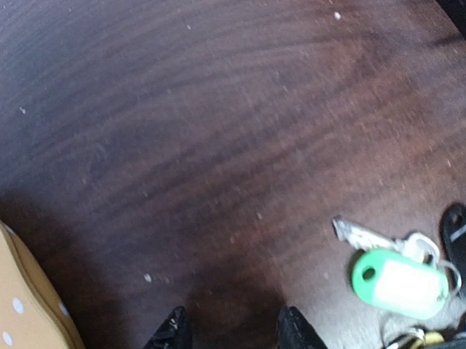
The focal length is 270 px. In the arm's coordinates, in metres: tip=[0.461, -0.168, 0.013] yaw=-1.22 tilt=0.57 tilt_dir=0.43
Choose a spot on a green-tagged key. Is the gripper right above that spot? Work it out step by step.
Green-tagged key: at (399, 282)
Where the gripper would land: (236, 316)
Offset right in the image ≈ 0.065 m
Offset up in the image ≈ 0.011 m
Image right, in the arm's axes = (cos(yaw), sin(yaw)) = (cos(-1.22), sin(-1.22)) = (0.344, -0.939)
Image up, in the arm's axes = (-sin(yaw), cos(yaw)) = (0.939, 0.344)
Move = offset right × image right + offset up × image up = 0.065 × (0.344, -0.939) + 0.011 × (0.939, 0.344) = (0.033, -0.057) m
Goal = tip + move = (0.461, -0.168) + (0.033, -0.057) = (0.494, -0.225) m
Distance to move = √(0.033² + (-0.057)²) = 0.066 m
Lined up (within 0.02 m)? 0.066 ≥ 0.02, so no
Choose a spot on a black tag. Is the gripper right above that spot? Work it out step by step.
Black tag: at (459, 235)
Where the gripper would land: (236, 316)
Offset right in the image ≈ 0.100 m
Offset up in the image ≈ 0.027 m
Image right, in the arm's axes = (cos(yaw), sin(yaw)) = (cos(-1.22), sin(-1.22)) = (0.344, -0.939)
Image up, in the arm's axes = (-sin(yaw), cos(yaw)) = (0.939, 0.344)
Move = offset right × image right + offset up × image up = 0.100 × (0.344, -0.939) + 0.027 × (0.939, 0.344) = (0.060, -0.085) m
Goal = tip + move = (0.461, -0.168) + (0.060, -0.085) = (0.521, -0.253) m
Distance to move = √(0.060² + (-0.085)²) = 0.104 m
Lined up (within 0.02 m)? 0.104 ≥ 0.02, so no
